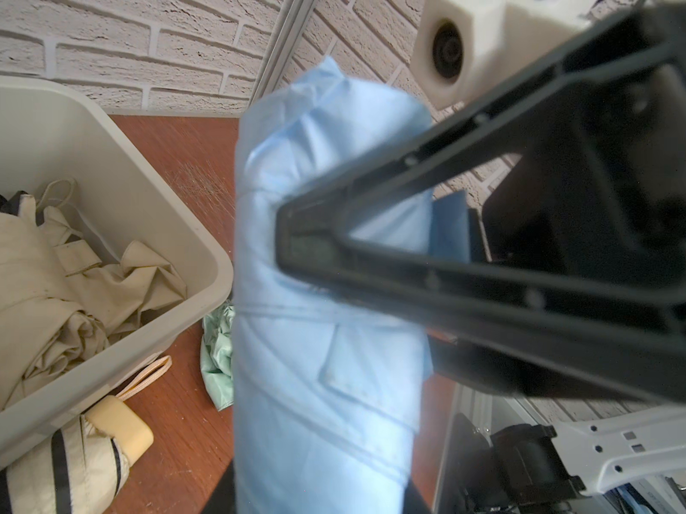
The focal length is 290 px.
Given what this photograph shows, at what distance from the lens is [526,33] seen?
0.08 meters

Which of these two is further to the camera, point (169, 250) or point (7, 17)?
point (7, 17)

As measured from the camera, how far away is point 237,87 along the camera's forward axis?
65.6 cm

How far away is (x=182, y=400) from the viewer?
0.26 meters

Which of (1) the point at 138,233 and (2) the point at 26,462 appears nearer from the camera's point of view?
(2) the point at 26,462

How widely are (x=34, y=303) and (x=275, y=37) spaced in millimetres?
682

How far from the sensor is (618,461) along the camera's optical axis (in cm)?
30.1

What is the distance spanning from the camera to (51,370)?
0.508 ft

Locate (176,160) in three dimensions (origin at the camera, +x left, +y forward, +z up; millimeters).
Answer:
(272, 444, 146)

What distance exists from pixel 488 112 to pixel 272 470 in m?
0.09

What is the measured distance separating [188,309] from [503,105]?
7.16 inches

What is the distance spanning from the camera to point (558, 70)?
0.208 feet

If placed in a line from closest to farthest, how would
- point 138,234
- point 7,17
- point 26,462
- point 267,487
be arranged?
1. point 267,487
2. point 26,462
3. point 138,234
4. point 7,17

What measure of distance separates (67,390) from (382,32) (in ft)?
2.20

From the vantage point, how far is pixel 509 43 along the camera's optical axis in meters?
0.08

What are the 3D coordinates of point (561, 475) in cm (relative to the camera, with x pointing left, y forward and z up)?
(-22.7, 32.1, -21.5)

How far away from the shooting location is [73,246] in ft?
0.77
